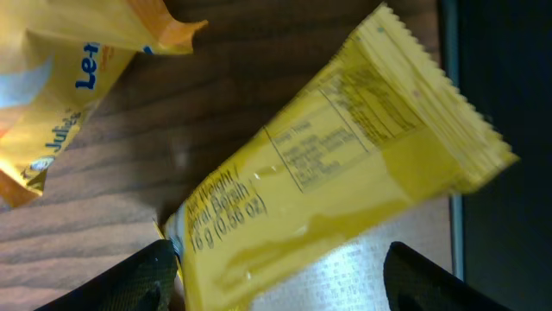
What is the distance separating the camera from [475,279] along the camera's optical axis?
0.121m

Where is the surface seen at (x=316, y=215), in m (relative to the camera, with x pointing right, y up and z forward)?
(0.011, -0.017, 0.078)

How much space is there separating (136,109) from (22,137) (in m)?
0.032

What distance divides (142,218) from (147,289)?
39 millimetres

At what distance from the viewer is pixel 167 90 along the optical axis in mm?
92

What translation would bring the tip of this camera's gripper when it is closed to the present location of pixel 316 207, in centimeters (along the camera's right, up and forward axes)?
(1.2, 1.9, -1.7)

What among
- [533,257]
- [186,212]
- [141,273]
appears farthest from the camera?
[533,257]

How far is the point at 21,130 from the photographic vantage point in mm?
67

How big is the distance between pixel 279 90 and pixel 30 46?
0.062 meters

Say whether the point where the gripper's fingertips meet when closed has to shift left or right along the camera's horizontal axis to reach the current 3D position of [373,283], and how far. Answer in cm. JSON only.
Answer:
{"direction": "right", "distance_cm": 4.4}

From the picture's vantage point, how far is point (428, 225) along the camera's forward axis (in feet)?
0.377

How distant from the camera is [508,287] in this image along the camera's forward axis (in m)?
0.123

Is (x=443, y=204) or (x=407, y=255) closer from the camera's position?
(x=407, y=255)

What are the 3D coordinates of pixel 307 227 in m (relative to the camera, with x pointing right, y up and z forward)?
(0.008, -0.020, 0.079)

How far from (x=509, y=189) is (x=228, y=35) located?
0.117 m

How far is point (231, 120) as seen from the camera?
3.79 inches

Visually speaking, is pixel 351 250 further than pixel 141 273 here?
Yes

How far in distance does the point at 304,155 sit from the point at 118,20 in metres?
0.054

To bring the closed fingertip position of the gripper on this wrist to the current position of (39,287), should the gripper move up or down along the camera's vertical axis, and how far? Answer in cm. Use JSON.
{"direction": "down", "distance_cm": 2.4}

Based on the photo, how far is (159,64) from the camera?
8.9 centimetres

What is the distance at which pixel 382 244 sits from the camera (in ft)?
0.386

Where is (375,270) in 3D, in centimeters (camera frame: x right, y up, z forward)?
(4.3, -5.0, 12.3)

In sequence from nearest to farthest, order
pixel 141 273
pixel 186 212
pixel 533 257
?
1. pixel 141 273
2. pixel 186 212
3. pixel 533 257

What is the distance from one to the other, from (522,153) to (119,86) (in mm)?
142

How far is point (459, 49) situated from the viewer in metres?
0.087

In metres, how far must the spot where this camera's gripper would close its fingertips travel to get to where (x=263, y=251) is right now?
0.014

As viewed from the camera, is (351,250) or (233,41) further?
(351,250)
